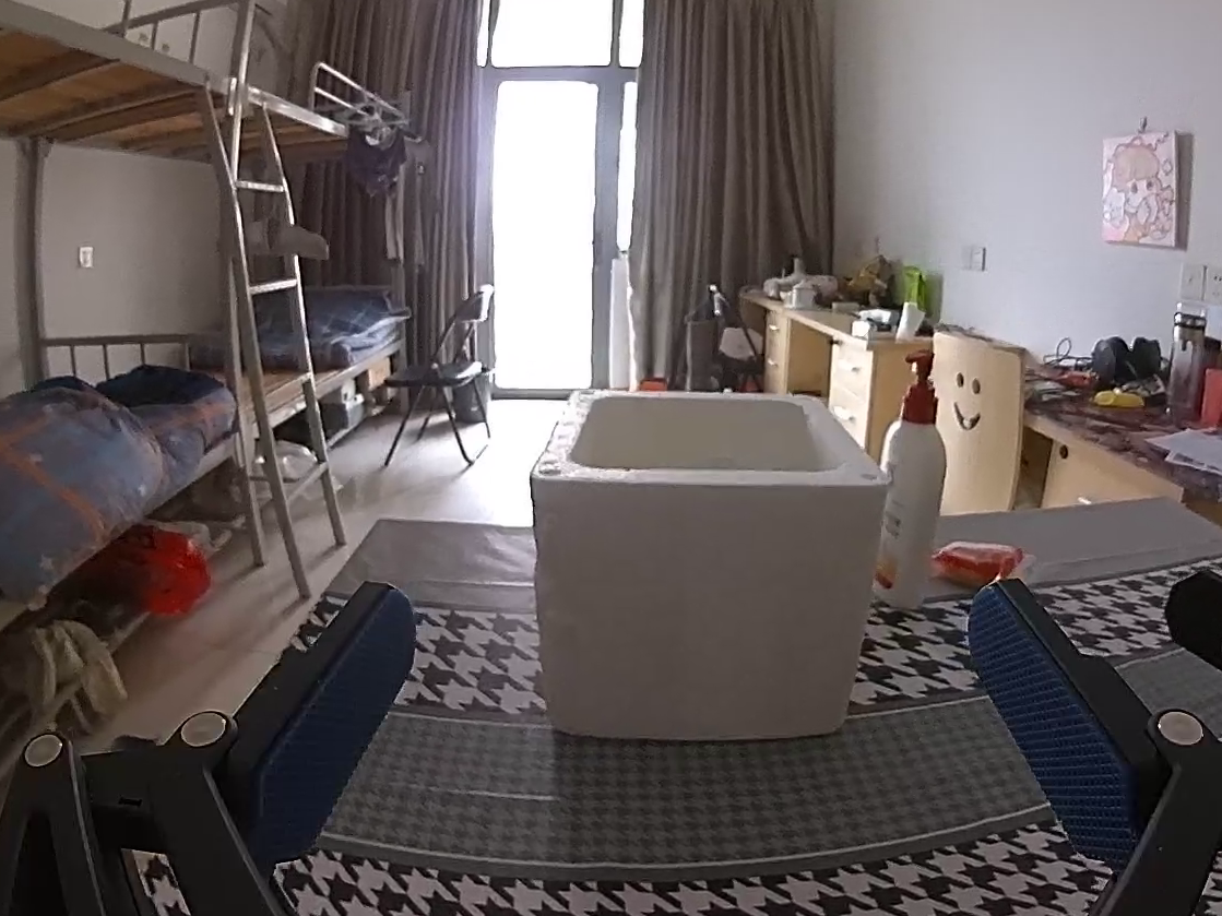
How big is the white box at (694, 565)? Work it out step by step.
Physical size ≈ 16.2 cm
Endpoints: (537, 564), (873, 568)
Apparent size = √((873 - 537)² + (568 - 564)²) = 336 px
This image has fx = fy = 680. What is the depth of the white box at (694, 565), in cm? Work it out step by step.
Distance = focal length · physical size / apparent size = 680 · 16.2 / 336 = 32.8 cm
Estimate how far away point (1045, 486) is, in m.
1.105
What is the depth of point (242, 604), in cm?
152.3
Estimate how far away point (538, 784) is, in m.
0.297
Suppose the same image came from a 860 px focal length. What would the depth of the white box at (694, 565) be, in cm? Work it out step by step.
Distance = focal length · physical size / apparent size = 860 · 16.2 / 336 = 41.5 cm
